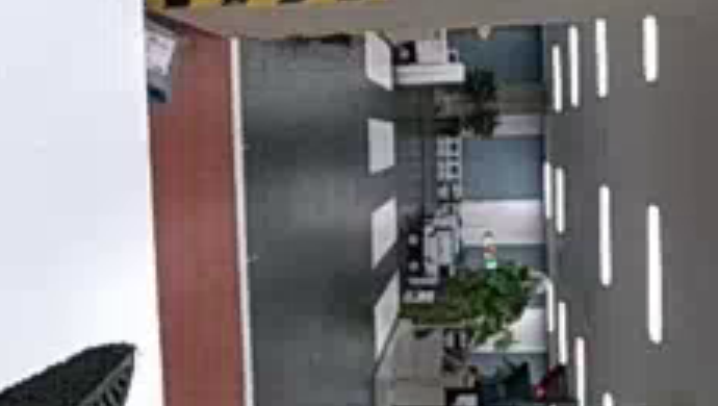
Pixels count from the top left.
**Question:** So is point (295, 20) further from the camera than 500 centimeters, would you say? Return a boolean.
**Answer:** false

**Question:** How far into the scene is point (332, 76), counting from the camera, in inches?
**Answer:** roughly 199.2 inches

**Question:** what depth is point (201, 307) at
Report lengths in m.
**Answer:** roughly 2.686 meters

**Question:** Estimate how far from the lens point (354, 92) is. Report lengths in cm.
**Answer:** roughly 599.8 centimeters

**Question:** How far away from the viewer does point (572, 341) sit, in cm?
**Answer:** roughly 929.5 centimeters

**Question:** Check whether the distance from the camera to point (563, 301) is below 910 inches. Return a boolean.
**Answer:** true

